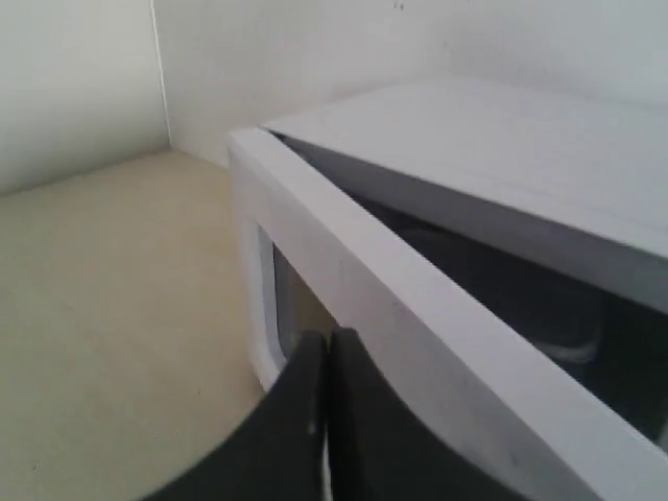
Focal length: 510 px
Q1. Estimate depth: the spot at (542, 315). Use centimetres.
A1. 40.7

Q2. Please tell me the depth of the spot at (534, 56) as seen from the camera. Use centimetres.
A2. 52.2

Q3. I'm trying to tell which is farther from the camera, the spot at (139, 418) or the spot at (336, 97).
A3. spot at (336, 97)

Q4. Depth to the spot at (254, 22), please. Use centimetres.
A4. 79.0

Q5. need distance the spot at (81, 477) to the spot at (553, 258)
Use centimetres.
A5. 39.1

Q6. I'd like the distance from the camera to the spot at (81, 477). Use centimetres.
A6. 41.3

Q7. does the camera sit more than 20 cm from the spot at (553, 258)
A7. yes

